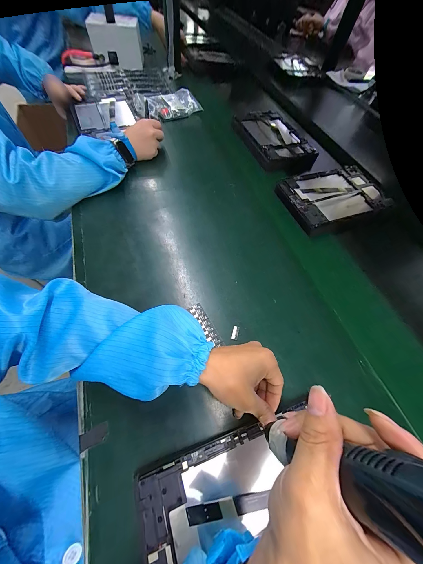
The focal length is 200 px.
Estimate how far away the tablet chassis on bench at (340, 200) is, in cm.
46.2
